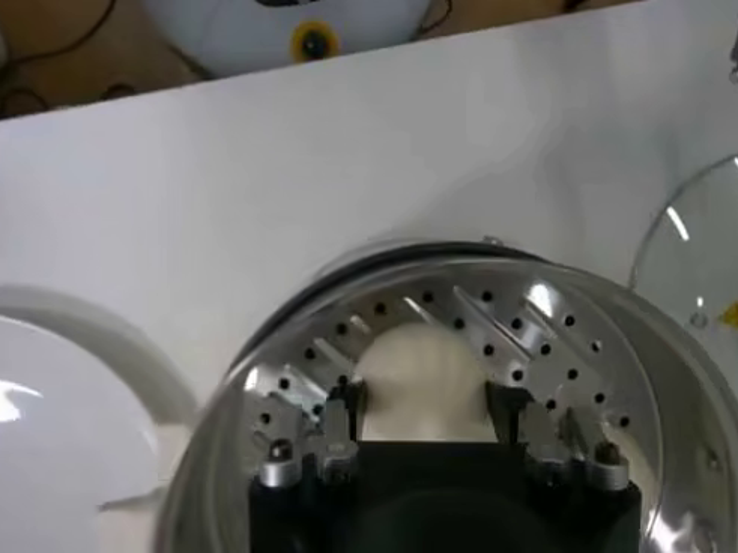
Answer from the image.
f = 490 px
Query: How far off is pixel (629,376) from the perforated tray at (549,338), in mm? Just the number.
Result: 57
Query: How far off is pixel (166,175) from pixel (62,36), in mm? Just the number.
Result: 900
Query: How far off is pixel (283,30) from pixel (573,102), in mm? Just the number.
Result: 641
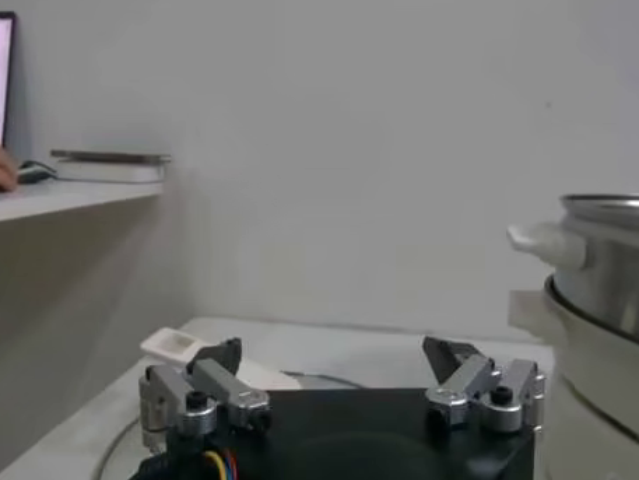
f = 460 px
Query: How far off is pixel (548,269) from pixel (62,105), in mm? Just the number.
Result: 747
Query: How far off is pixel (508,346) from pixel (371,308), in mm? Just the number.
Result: 194
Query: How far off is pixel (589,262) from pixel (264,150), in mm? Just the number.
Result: 468
